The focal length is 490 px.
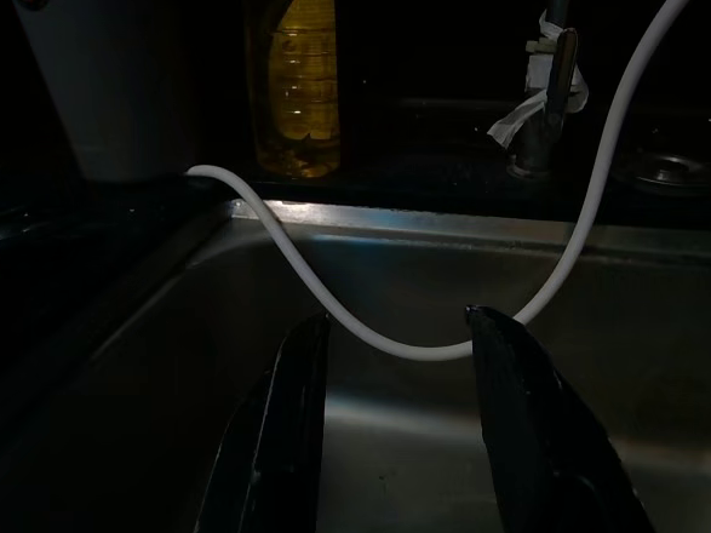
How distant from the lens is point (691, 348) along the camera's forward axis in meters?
0.367

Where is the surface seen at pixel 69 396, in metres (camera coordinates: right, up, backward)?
(-0.150, -0.068, -0.257)

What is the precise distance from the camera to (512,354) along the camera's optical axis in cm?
8.6

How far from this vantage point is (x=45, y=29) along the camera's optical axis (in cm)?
34.1

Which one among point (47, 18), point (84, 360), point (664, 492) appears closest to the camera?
point (84, 360)

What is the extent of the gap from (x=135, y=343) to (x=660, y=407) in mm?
400

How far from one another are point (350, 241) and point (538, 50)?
0.196 m

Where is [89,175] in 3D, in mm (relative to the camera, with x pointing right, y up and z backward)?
(-220, 75, -400)

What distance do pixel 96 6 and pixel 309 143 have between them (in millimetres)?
178

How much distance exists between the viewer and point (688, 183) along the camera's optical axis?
36.3 centimetres

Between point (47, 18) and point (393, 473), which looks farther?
point (393, 473)

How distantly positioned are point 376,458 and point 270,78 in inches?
13.19

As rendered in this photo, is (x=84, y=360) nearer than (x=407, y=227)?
Yes

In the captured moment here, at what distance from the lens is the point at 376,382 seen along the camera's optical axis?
444 millimetres

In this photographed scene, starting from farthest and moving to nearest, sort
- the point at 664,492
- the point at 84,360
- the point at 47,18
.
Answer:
1. the point at 664,492
2. the point at 47,18
3. the point at 84,360

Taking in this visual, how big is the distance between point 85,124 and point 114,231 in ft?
0.353

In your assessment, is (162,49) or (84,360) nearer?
(84,360)

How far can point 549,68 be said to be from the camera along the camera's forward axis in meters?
0.338

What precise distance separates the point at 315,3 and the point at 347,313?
0.236m

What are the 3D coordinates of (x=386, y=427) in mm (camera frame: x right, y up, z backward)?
(27, -141, -435)

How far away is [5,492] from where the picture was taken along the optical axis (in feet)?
0.738

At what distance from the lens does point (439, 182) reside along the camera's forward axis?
40.1cm

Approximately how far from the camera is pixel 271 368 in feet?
0.285
